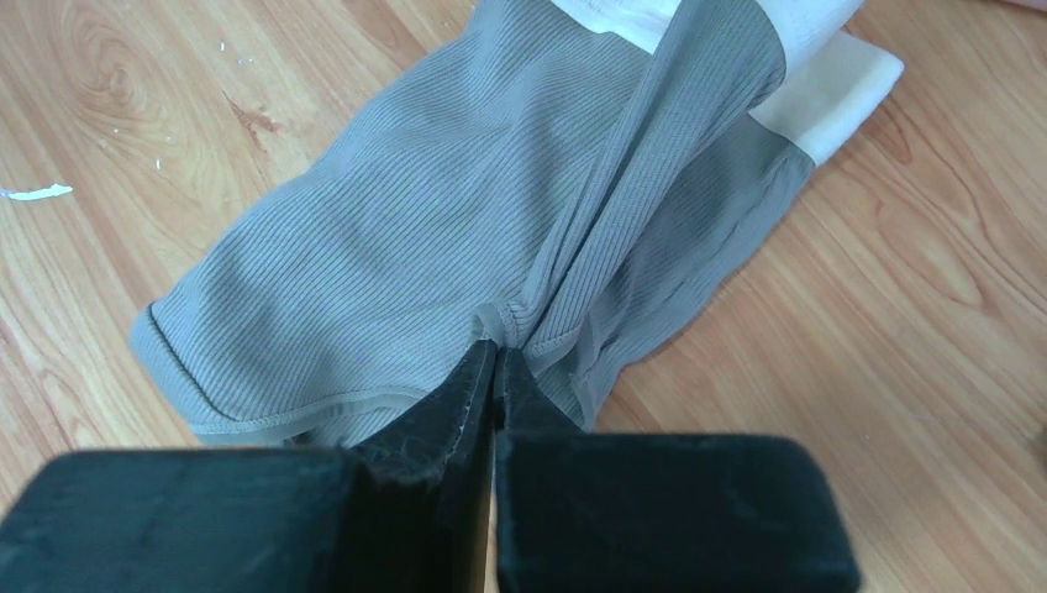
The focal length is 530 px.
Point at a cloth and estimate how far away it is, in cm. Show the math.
Position in the image: (471, 222)
Opposite edges: (372, 101), (617, 374)
Apparent size = sqrt((617 - 372)^2 + (374 - 101)^2) = 367 px
Physical size ≈ 12.6 cm
Distance = focal length * physical size / apparent size = 530 * 12.6 / 367 = 18.2 cm
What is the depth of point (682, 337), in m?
0.181
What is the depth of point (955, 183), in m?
0.174
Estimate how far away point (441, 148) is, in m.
0.174
